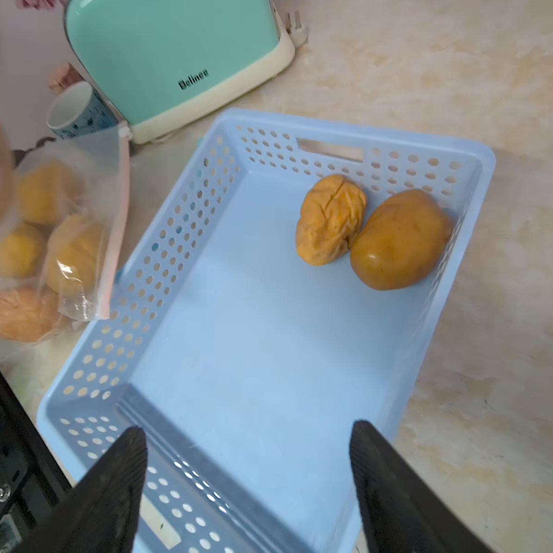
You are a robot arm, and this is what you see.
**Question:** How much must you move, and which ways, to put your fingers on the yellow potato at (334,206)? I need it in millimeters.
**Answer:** Shift 75 mm to the right, 8 mm up and 210 mm forward.

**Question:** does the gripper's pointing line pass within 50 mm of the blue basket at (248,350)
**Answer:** no

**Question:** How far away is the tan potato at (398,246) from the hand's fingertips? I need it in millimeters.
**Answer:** That's about 199 mm.

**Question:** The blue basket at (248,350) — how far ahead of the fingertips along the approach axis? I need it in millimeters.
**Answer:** Around 179 mm to go.

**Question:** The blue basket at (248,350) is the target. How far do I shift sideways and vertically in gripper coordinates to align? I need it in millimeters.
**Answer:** In the tool frame, pointing the fingers straight at the blue basket at (248,350) calls for a shift of 2 mm to the left and 120 mm down.

